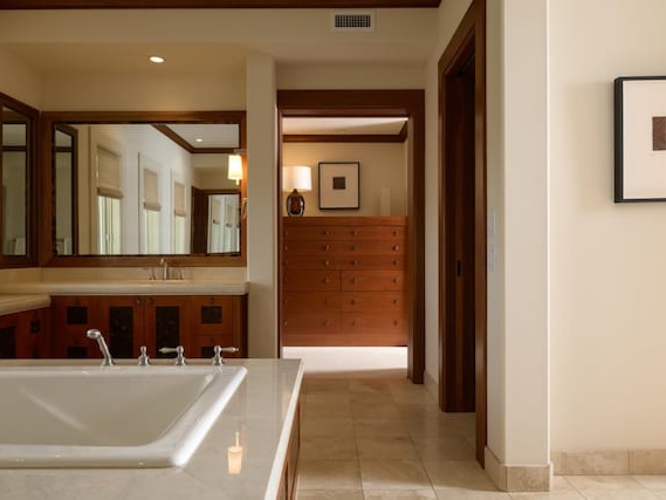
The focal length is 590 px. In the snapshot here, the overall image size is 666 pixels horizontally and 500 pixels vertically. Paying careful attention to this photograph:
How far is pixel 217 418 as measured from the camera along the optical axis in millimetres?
1361

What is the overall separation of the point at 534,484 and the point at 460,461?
0.43 metres

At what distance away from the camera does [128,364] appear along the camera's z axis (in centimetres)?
203

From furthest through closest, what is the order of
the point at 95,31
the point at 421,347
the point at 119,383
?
the point at 421,347, the point at 95,31, the point at 119,383

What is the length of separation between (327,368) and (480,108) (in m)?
2.99

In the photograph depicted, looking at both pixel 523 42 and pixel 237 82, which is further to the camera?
pixel 237 82

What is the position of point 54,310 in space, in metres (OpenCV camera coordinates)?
(-1.78, 0.39, 3.75)

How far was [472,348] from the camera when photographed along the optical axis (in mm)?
3601

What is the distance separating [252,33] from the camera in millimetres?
3781

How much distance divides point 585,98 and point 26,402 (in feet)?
8.05

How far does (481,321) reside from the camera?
2.72m

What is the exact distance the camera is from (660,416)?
259cm

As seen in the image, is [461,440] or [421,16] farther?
[421,16]

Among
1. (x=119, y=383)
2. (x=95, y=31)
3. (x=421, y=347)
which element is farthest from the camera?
(x=421, y=347)

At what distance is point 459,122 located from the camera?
360 centimetres

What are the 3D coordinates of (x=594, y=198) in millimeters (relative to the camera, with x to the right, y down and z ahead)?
(1131, -223, 2577)

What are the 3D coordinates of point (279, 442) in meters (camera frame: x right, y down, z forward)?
(-0.11, 0.40, 1.22)

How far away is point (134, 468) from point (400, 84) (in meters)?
3.77

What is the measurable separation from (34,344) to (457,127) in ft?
9.49

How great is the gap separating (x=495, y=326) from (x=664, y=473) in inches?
38.2

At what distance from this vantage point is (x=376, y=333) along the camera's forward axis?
20.0 ft

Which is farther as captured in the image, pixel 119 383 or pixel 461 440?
pixel 461 440

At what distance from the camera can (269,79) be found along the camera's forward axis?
4.02m
